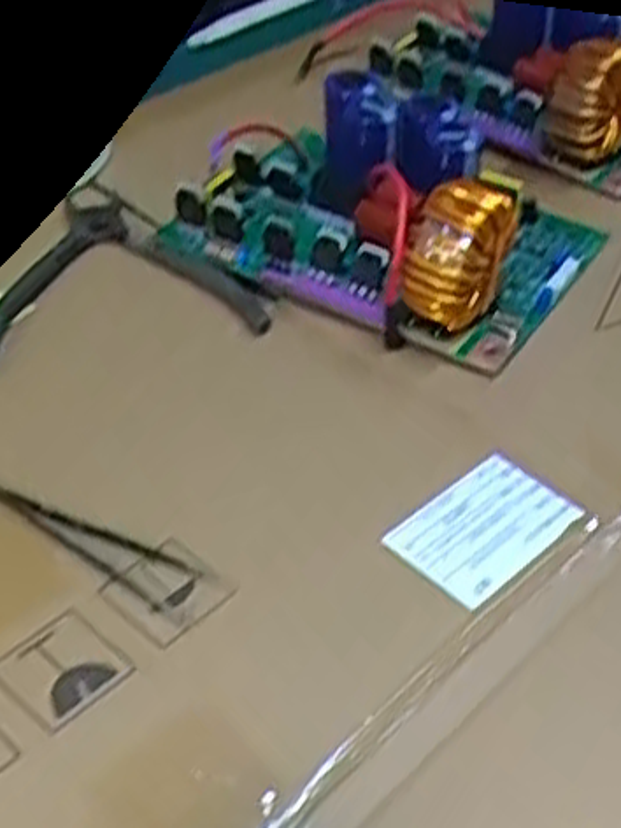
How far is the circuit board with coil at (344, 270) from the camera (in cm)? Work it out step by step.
Endpoints: (235, 148), (568, 290)
Actual span ≈ 18.1 cm
Span in pixels = √((568 - 235)² + (290 - 148)²) = 362 px
Focal length ≈ 1160 px
Distance = focal length · actual span / span in pixels = 1160 · 18.1 / 362 = 58.0 cm
